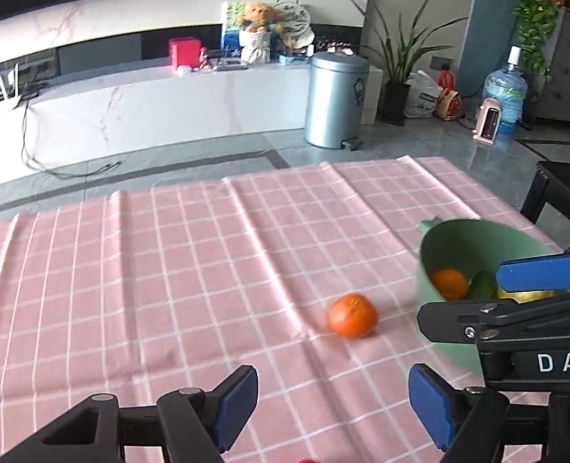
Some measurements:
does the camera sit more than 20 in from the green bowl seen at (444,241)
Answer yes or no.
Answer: no
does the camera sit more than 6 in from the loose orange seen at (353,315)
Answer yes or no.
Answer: yes
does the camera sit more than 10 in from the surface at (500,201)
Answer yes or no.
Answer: yes
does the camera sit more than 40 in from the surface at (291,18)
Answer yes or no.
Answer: yes
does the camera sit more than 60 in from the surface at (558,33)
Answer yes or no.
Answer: yes
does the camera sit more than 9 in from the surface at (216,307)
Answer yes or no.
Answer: yes
